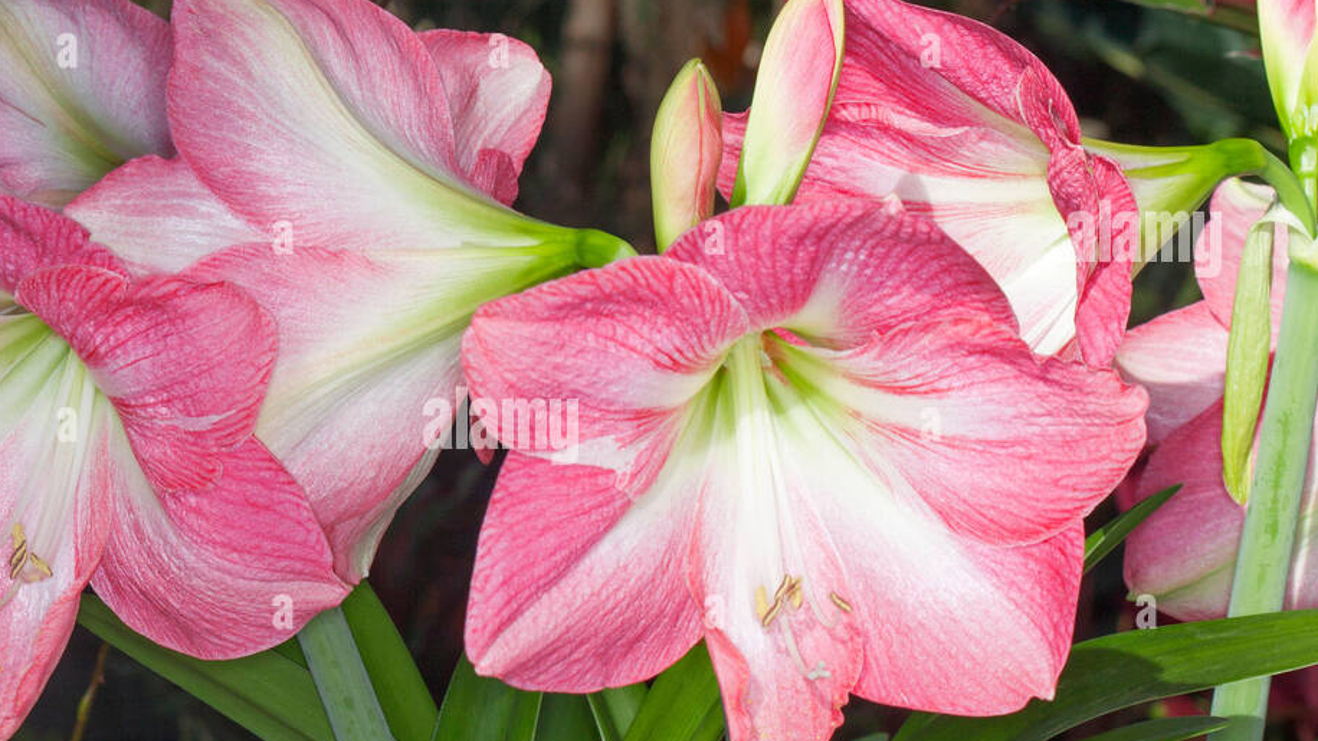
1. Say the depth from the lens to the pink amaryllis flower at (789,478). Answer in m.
around 0.661 m
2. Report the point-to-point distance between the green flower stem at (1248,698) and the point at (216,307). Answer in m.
around 0.296 m
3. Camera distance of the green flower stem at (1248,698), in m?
around 0.696 m
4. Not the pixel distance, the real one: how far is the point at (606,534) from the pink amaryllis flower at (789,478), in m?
around 0.052 m
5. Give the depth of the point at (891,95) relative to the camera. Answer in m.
around 0.687 m
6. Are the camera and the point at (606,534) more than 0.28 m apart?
yep
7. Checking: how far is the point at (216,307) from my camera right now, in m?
around 0.626 m
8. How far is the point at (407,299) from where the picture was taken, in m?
around 0.653 m
